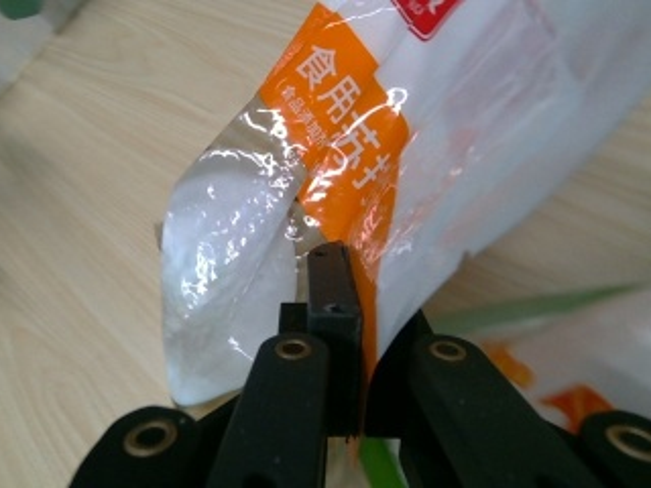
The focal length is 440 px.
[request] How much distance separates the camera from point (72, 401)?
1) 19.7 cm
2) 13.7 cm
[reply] 1
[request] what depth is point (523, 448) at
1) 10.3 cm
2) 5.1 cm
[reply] 2
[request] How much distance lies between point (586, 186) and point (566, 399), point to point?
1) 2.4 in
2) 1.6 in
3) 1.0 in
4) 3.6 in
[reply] 4
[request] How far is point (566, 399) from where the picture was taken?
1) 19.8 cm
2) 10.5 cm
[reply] 2
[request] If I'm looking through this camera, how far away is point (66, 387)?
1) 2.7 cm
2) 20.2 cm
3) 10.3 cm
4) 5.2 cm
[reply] 2
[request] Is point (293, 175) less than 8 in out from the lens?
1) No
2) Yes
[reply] 2
